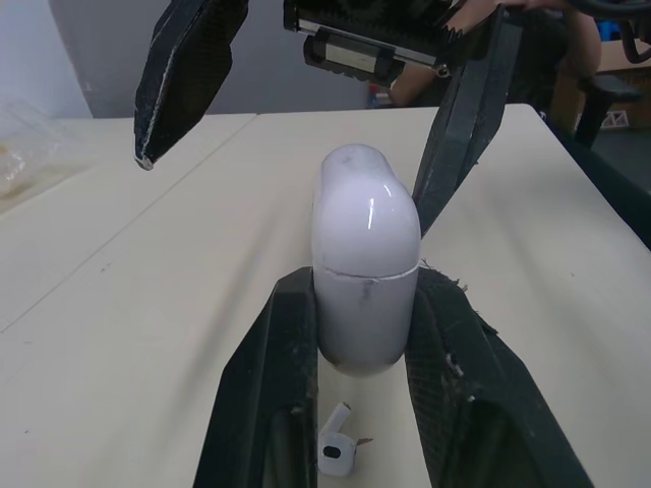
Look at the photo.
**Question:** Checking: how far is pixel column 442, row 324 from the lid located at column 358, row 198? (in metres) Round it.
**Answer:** approx. 0.03 metres

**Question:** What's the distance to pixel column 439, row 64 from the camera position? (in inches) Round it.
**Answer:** approx. 5 inches

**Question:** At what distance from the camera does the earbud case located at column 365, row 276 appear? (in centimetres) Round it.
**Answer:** approx. 7 centimetres

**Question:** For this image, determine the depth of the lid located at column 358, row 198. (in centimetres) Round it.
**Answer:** approx. 7 centimetres

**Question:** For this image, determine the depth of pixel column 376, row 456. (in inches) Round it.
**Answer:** approx. 6 inches

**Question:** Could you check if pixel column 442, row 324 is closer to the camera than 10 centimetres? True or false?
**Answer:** true

